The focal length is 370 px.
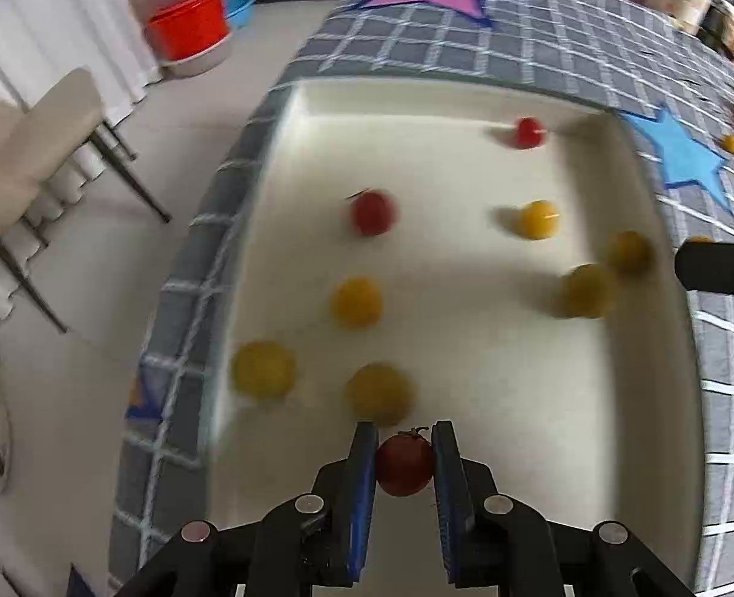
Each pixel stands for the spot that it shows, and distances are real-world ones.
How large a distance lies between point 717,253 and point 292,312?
0.583ft

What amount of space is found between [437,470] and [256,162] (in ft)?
0.672

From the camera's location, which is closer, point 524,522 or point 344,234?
point 524,522

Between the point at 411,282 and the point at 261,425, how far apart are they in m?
0.094

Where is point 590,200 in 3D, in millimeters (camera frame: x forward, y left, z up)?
(190, -131, 62)

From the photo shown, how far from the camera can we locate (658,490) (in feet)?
0.399

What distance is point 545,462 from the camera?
5.35 inches

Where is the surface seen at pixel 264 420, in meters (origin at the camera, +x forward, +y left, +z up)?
(0.153, 0.045, -0.052)

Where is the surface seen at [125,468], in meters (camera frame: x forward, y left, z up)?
(0.151, 0.130, -0.083)

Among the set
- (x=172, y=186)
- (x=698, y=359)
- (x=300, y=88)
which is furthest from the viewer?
(x=172, y=186)

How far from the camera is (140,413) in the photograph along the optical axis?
16.2 cm

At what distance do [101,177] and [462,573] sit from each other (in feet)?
4.845

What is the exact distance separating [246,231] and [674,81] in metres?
0.454

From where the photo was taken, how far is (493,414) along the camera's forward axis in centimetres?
14.7

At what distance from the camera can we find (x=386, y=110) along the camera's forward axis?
222mm

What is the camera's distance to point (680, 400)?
0.401 feet

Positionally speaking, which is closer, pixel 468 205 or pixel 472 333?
pixel 472 333

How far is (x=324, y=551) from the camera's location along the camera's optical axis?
61 mm

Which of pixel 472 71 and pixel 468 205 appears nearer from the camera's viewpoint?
pixel 468 205

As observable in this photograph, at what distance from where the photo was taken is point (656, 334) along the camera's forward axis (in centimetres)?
14.8

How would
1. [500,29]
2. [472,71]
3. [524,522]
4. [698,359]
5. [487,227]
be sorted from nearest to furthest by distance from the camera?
[524,522]
[698,359]
[487,227]
[472,71]
[500,29]

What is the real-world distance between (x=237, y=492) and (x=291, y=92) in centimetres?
21.5

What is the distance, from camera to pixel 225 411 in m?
0.139
